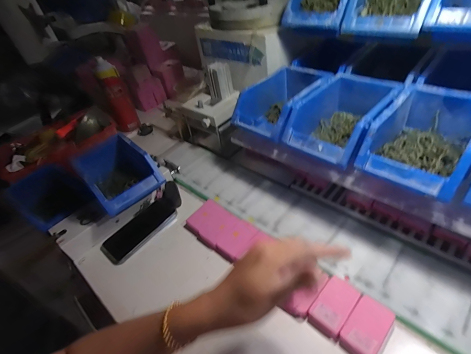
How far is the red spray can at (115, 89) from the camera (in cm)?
79.3
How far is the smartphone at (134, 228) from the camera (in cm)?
54.7
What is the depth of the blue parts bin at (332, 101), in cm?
47.4
